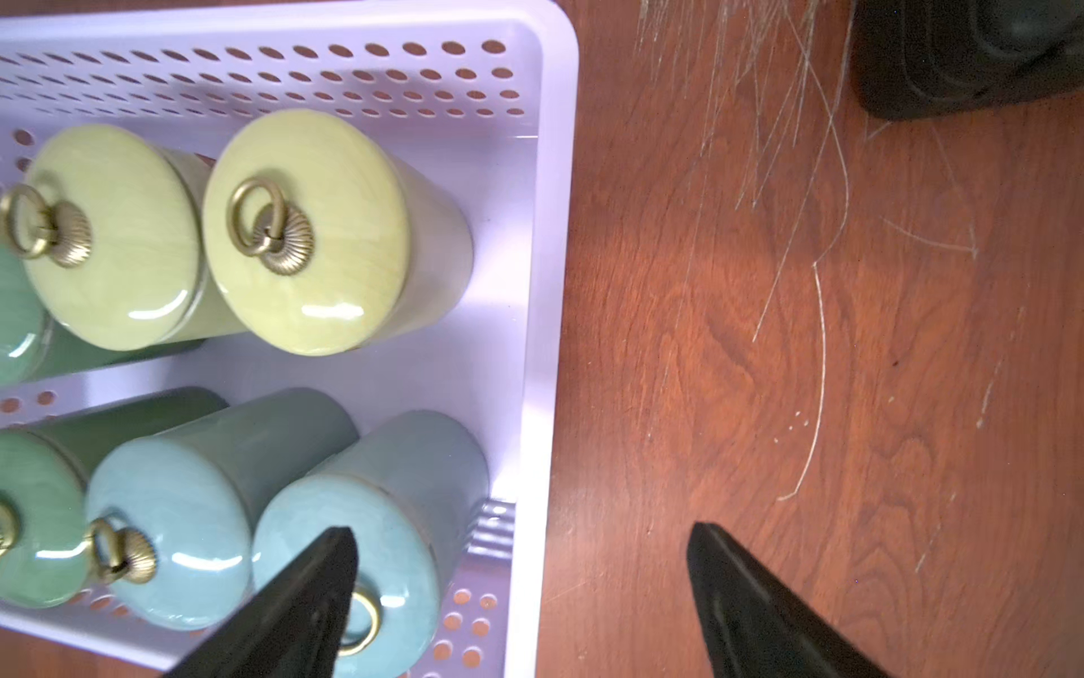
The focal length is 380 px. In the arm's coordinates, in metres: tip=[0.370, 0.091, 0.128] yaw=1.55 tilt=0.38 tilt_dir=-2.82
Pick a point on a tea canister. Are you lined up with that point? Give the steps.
Tea canister: at (182, 488)
Where the gripper would land: (543, 484)
Offset right in the image ~ -0.139 m
Offset up in the image ~ -0.011 m
Image right, in the arm's axes = (cos(yaw), sin(yaw)) = (cos(1.55), sin(1.55)) = (0.021, 1.000)
Image up, in the arm's axes = (-sin(yaw), cos(yaw)) = (-1.000, 0.021)
Move = offset right * image right + offset up * image up = -0.139 * (0.021, 1.000) + (-0.011) * (-1.000, 0.021) = (0.008, -0.139) m
New position = tip + move = (0.370, 0.091) + (0.008, -0.139) = (0.378, -0.048) m
Distance to move = sqrt(0.008**2 + (-0.139)**2) = 0.139 m
Lined up (within 0.02 m)? 0.139 >= 0.02, so no
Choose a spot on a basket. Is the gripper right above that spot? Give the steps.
Basket: at (453, 78)
Where the gripper would land: (543, 484)
Offset right in the image ~ -0.041 m
Offset up in the image ~ 0.138 m
Image right, in the arm's axes = (cos(yaw), sin(yaw)) = (cos(1.55), sin(1.55)) = (0.021, 1.000)
Image up, in the arm's axes = (-sin(yaw), cos(yaw)) = (-1.000, 0.021)
Move = offset right * image right + offset up * image up = -0.041 * (0.021, 1.000) + 0.138 * (-1.000, 0.021) = (-0.139, -0.038) m
New position = tip + move = (0.370, 0.091) + (-0.139, -0.038) = (0.231, 0.053) m
Distance to move = sqrt((-0.139)**2 + (-0.038)**2) = 0.144 m
Lined up (within 0.02 m)? 0.144 >= 0.02, so no
